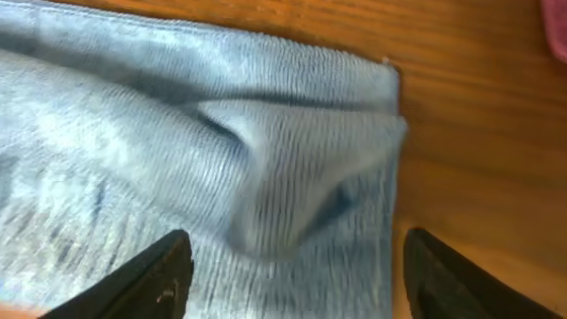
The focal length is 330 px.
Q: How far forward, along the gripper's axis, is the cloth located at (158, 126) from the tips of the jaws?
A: 4.5 cm
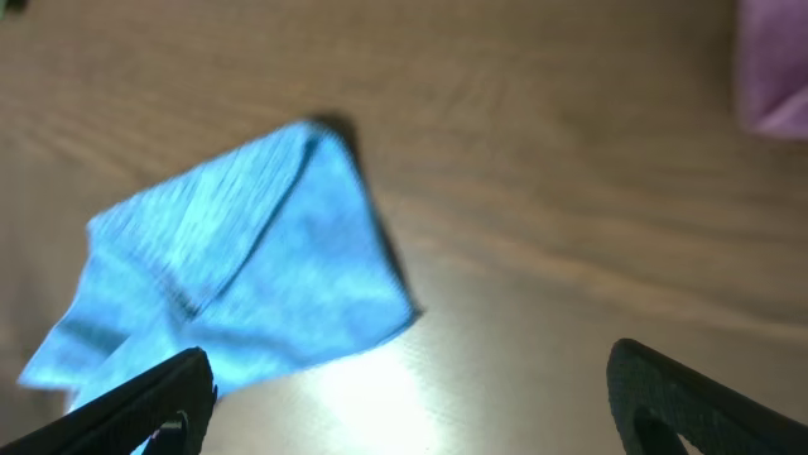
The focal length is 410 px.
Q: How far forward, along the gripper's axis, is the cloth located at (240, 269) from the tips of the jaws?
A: 16.1 cm
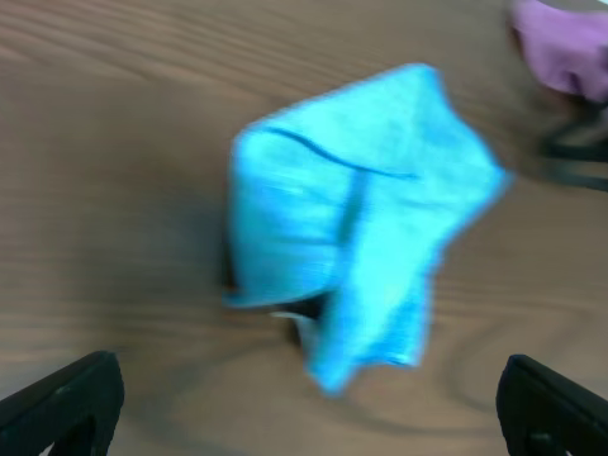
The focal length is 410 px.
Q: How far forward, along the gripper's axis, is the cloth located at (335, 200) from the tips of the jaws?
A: 21.8 cm
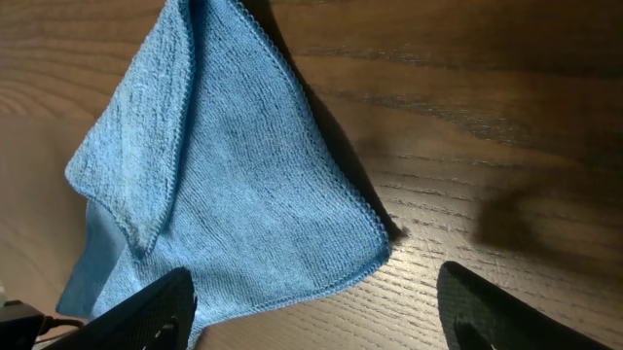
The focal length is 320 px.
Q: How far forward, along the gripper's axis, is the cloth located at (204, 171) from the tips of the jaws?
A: 7.7 cm
